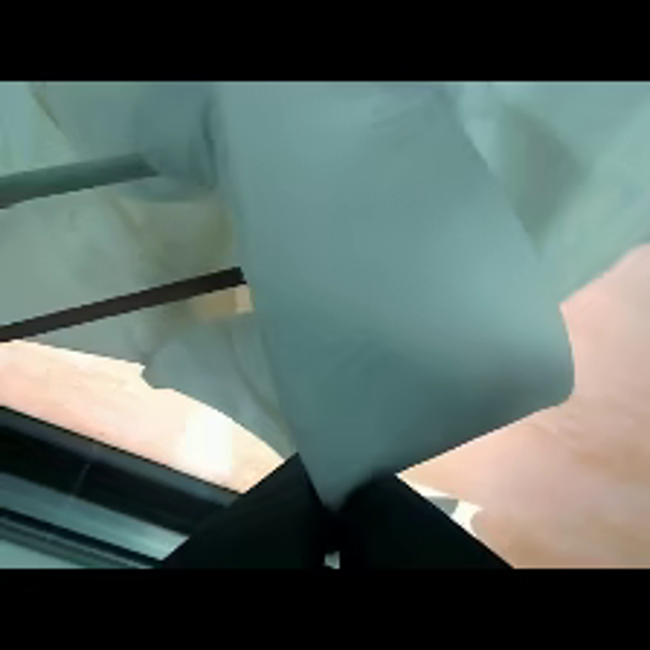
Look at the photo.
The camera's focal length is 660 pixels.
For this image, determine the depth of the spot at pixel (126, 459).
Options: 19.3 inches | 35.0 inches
19.3 inches
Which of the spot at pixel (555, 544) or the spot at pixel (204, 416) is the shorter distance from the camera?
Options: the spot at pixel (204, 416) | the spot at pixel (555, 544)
the spot at pixel (204, 416)
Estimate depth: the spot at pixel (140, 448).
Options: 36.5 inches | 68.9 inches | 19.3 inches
19.3 inches
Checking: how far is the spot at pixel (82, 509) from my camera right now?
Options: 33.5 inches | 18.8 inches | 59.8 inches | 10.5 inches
18.8 inches
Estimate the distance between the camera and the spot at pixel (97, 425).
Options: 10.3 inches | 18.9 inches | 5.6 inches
18.9 inches
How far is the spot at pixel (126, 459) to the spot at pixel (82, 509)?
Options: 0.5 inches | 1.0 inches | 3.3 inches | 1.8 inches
1.8 inches
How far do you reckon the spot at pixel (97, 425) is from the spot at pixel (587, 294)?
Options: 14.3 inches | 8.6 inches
14.3 inches
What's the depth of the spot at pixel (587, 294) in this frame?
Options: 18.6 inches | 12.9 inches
18.6 inches
